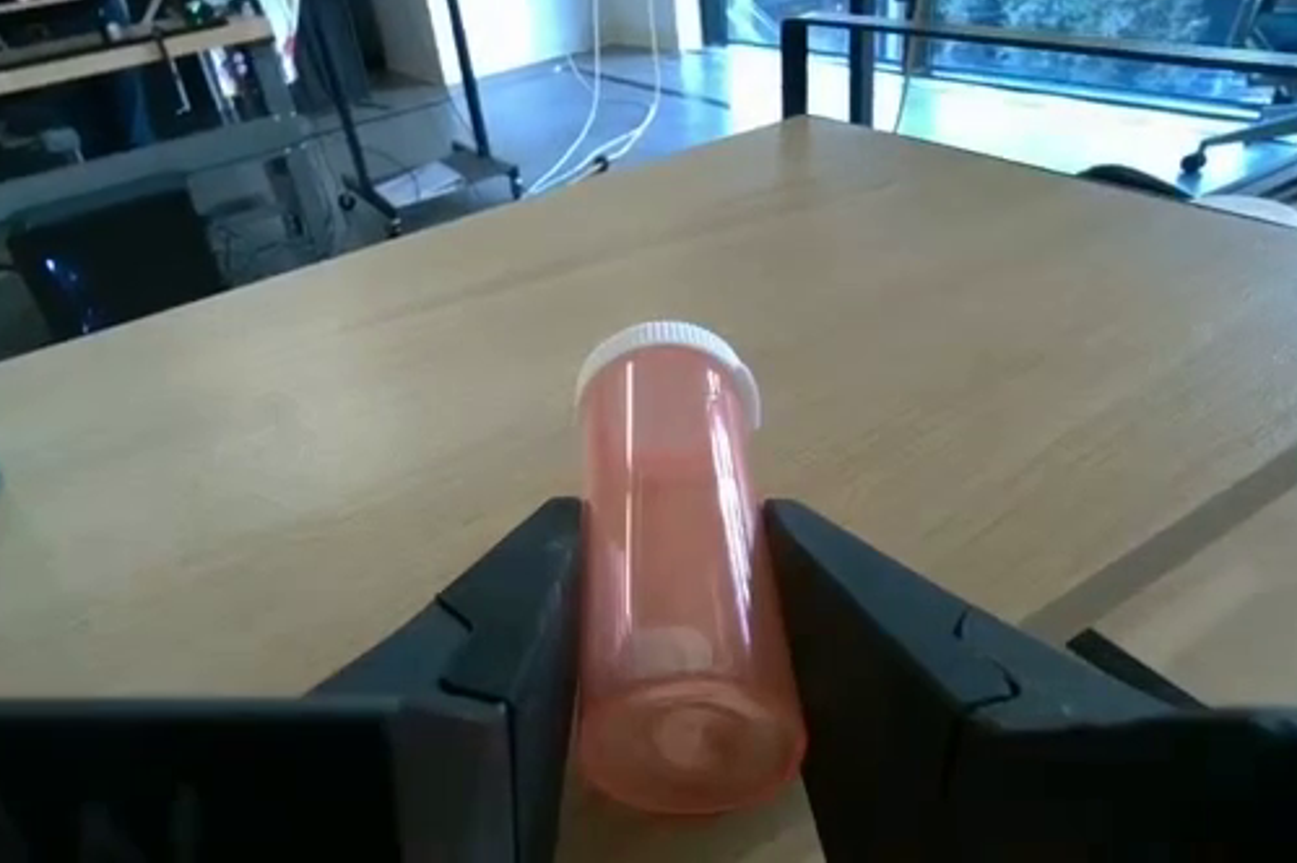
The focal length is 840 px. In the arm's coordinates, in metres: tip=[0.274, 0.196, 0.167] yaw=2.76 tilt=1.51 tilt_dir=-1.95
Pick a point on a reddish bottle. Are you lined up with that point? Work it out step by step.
Reddish bottle: pixel (661, 448)
Going straight down, the gripper lands at: (672, 550)
Gap right in the picture ~ -0.001 m
Gap up in the picture ~ 0.007 m
Picture right, in the arm's axes = (cos(yaw), sin(yaw)) = (cos(2.76), sin(2.76)) = (-0.928, 0.372)
Picture up, in the arm's axes = (-sin(yaw), cos(yaw)) = (-0.372, -0.928)
Move = gap right * picture right + gap up * picture up = -0.001 * (-0.928, 0.372) + 0.007 * (-0.372, -0.928) = (-0.002, -0.007) m
New position = tip + move = (0.274, 0.196) + (-0.002, -0.007) = (0.272, 0.189) m
Distance to move = sqrt((-0.002)**2 + (-0.007)**2) = 0.007 m
Lined up (within 0.02 m)? 0.007 < 0.02, so yes
